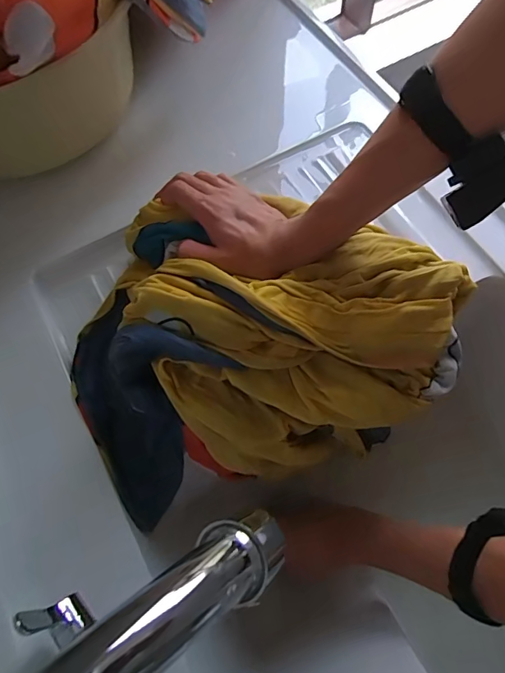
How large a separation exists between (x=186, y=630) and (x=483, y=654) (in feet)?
1.78

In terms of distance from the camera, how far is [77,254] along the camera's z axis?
482mm

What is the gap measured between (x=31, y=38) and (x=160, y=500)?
409 millimetres

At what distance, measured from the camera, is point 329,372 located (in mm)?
368

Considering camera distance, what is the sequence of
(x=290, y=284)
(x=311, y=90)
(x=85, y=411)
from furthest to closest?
1. (x=311, y=90)
2. (x=85, y=411)
3. (x=290, y=284)

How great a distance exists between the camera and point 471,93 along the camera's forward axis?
27.4 cm

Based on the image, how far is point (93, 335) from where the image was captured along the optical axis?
0.43m

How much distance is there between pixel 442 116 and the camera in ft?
0.97

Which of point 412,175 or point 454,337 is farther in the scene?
point 454,337

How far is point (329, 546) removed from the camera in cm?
44.2

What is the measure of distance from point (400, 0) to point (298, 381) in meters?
1.26

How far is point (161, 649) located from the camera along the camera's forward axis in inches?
3.85

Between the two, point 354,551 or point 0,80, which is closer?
point 0,80

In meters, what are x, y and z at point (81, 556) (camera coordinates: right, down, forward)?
(-0.153, 0.197, 0.388)

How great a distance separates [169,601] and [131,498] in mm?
304

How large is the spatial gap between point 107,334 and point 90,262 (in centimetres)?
10.6

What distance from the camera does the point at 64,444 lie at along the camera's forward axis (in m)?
0.45

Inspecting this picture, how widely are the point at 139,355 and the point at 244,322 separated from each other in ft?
0.29

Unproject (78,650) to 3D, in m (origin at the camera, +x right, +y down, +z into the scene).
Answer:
(-0.038, 0.068, 0.094)

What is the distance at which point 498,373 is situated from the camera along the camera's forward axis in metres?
0.65

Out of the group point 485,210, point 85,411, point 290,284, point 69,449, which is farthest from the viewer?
point 69,449

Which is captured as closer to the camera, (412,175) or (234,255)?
(412,175)

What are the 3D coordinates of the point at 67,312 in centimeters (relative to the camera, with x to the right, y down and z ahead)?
(-20.5, -2.7, 48.0)
